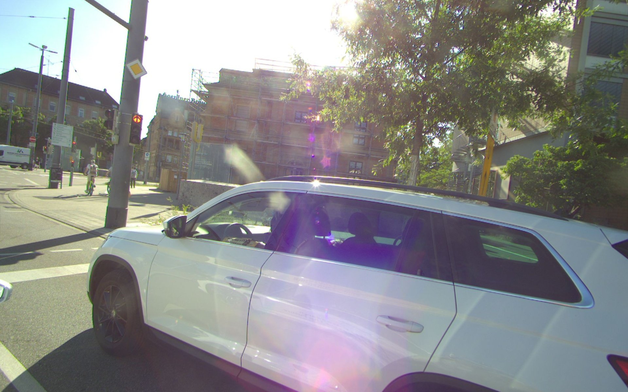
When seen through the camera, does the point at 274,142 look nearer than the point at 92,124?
Yes

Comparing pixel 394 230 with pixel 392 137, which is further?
pixel 392 137

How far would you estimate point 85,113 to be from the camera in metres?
75.6

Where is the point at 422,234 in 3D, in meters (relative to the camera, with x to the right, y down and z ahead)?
(0.62, 0.16, 1.85)

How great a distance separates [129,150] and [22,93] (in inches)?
3309

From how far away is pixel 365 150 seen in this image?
109 ft

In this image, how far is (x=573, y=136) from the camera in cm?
362

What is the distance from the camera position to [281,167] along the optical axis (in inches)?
1281

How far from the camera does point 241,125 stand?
3364 centimetres

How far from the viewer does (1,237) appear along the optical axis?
6.50m

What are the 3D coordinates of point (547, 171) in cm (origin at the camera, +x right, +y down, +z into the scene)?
(1388, -196, 1931)

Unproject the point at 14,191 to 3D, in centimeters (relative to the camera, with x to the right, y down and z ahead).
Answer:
(-1514, -65, 1627)

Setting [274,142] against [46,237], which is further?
[274,142]

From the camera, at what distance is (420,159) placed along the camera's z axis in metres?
4.79

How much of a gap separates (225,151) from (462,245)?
24.3 meters

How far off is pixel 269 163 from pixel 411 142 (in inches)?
1086

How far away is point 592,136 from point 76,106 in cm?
9416

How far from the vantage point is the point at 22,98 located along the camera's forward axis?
2671 inches

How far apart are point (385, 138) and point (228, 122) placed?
3099 centimetres

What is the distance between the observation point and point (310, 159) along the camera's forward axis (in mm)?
31862

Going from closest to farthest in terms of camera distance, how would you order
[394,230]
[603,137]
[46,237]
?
[394,230]
[603,137]
[46,237]

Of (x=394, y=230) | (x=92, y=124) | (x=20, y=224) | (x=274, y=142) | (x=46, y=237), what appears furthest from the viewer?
(x=92, y=124)

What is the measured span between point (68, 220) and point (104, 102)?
8593cm
